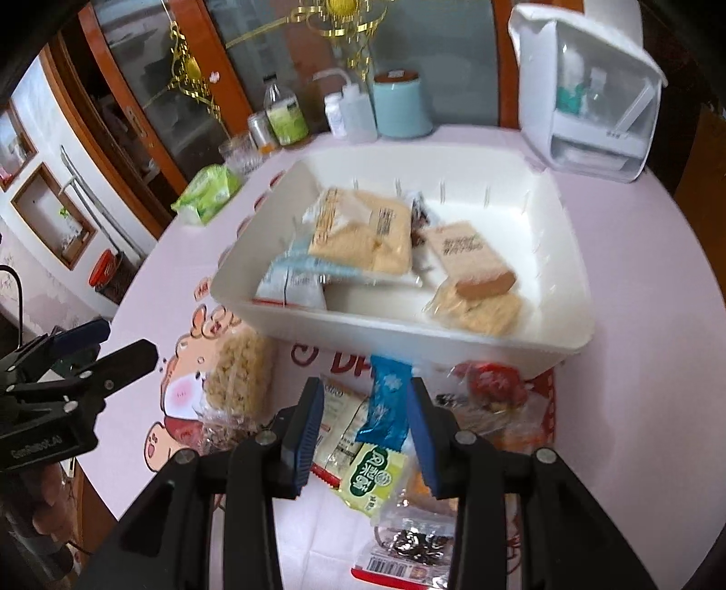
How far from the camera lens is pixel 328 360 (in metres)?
0.261

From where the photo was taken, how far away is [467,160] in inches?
10.78

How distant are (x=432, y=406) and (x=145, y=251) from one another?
169.3 cm

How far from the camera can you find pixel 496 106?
431mm

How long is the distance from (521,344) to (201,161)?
1.028 m

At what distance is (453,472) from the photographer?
67 millimetres

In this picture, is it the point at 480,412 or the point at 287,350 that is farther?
the point at 287,350

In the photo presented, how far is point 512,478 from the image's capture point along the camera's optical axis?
6.3 centimetres

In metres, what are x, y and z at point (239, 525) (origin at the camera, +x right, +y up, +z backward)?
(-0.028, -0.047, -0.044)

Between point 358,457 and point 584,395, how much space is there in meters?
0.207

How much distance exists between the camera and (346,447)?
0.202m

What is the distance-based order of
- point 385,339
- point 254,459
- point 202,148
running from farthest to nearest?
1. point 202,148
2. point 385,339
3. point 254,459

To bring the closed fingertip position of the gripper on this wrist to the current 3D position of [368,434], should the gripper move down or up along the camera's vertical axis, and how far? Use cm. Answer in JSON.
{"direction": "down", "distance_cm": 5.0}

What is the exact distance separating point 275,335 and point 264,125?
1.677 feet

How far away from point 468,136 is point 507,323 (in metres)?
0.425

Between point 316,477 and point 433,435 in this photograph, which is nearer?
point 433,435

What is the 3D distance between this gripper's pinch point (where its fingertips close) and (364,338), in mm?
74

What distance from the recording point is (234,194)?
49.0cm

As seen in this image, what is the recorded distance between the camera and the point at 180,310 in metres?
0.348

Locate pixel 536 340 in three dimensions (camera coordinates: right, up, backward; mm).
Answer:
(158, -25, -217)

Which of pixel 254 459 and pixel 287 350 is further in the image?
pixel 287 350

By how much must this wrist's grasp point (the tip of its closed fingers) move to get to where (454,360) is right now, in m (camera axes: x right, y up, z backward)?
(0.065, 0.002, -0.063)

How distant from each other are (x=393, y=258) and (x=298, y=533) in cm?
26.3

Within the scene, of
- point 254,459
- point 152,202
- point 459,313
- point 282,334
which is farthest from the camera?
point 152,202

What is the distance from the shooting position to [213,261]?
15.18 inches

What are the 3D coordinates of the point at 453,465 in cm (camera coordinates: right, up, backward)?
(2.6, -4.5, -6.9)

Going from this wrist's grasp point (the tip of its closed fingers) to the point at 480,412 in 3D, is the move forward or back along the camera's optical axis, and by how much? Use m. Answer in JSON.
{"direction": "forward", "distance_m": 0.031}
